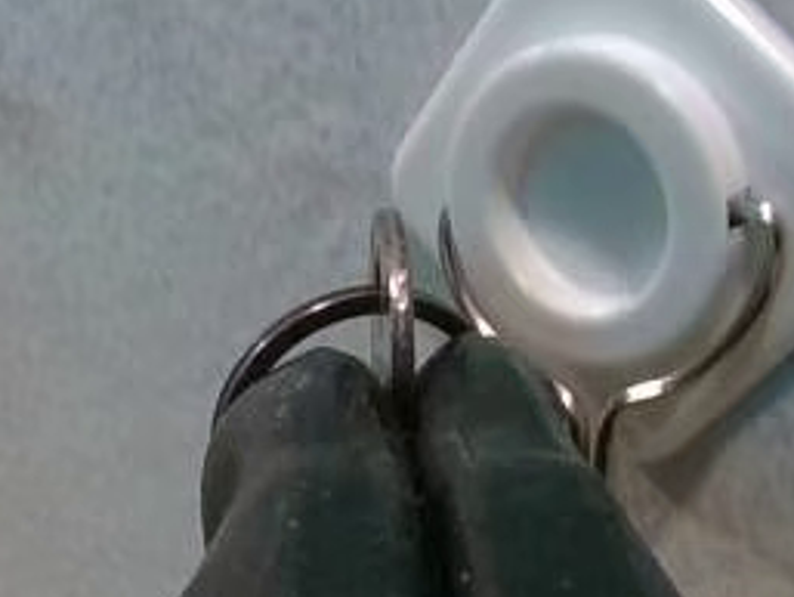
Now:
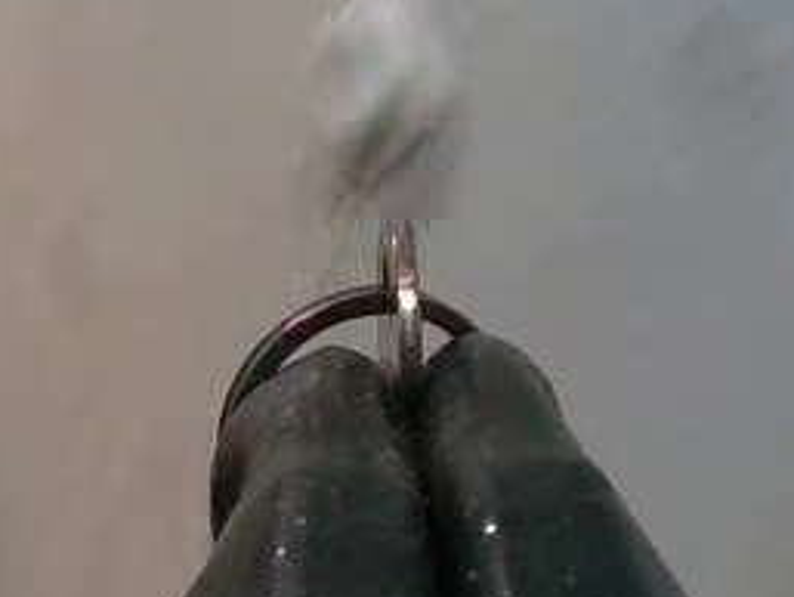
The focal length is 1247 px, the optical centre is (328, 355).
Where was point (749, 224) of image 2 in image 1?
[61, 259]
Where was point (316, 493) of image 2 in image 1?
on the gripper
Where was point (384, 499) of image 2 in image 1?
on the gripper
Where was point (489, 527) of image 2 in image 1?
on the gripper
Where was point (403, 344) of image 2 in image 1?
on the gripper
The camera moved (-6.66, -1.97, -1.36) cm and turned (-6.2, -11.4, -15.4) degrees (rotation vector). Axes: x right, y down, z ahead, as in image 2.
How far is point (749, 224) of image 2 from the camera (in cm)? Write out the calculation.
Match in image 1: (61, 259)
Lens distortion: small
With the camera's turn undone = (61, 259) rotated by (6.2, 11.4, 15.4) degrees = (361, 91)
Disparity in x = 361 − 749 = -388 px
Pixels from centre = 361 − 328 = 33 px
Depth = (focal length × move right − pixels from centre × move ahead) ÷ disparity = (1247 × (-6.66) − 33 × (-1.36)) ÷ (-388) = (-8305.02 − (-44.88)) ÷ (-388) = -8260.14 ÷ (-388) = 21.3 cm
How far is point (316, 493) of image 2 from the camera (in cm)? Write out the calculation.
Match in image 1: it moves with the camera, so can't triangulate
Estimated depth ≈ 7.0 cm
